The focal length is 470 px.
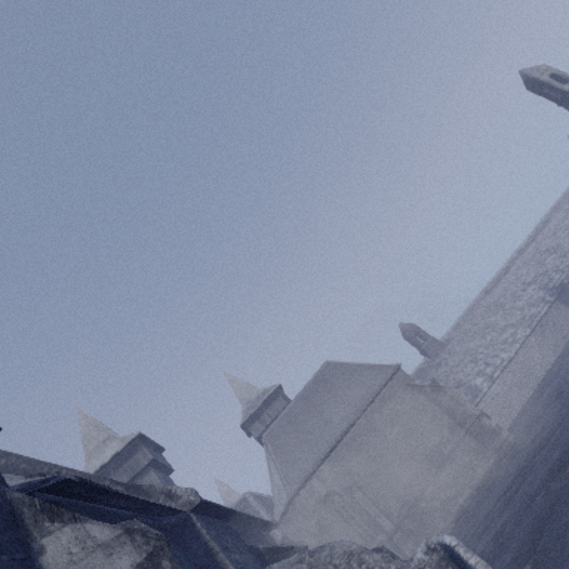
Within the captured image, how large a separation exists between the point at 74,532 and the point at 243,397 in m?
35.5

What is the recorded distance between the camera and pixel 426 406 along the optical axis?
28807 mm

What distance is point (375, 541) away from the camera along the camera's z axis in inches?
1078

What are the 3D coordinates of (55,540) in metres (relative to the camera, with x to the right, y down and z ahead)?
(-2.57, 2.87, 5.94)

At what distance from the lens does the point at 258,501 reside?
36.4 metres

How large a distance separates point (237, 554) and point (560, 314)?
3799 centimetres

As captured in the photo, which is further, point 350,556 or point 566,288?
point 566,288

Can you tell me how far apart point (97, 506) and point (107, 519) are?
1.11ft

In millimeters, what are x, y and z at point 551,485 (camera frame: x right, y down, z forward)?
(8001, 5872, 14154)

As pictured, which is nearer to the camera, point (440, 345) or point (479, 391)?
point (479, 391)

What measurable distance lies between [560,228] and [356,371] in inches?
1311

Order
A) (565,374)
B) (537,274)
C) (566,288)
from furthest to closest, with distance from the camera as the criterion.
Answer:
(537,274)
(566,288)
(565,374)

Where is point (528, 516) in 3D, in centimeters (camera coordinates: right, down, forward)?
(732, 681, 1434)

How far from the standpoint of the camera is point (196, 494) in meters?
13.6

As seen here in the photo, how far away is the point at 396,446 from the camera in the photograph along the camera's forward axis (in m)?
28.5

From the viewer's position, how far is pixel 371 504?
26805 millimetres

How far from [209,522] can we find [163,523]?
1.69m

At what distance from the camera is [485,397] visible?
3919 cm

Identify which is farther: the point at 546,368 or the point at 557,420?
the point at 546,368

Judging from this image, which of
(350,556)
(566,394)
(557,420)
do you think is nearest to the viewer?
(350,556)

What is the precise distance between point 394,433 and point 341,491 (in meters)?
4.48

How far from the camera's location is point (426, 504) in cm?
2697

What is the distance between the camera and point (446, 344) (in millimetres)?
47281
